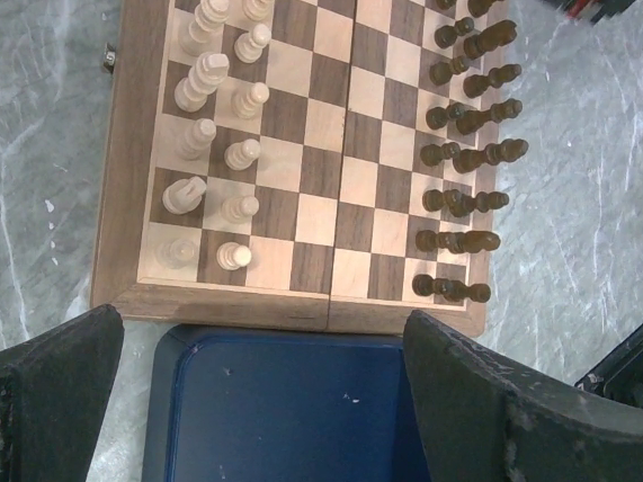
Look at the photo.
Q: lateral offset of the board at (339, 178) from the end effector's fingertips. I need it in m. Right 0.043 m
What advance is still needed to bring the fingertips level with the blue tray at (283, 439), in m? ~0.030 m
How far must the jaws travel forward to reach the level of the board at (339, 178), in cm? ~16.2 cm
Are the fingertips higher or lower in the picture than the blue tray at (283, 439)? Higher
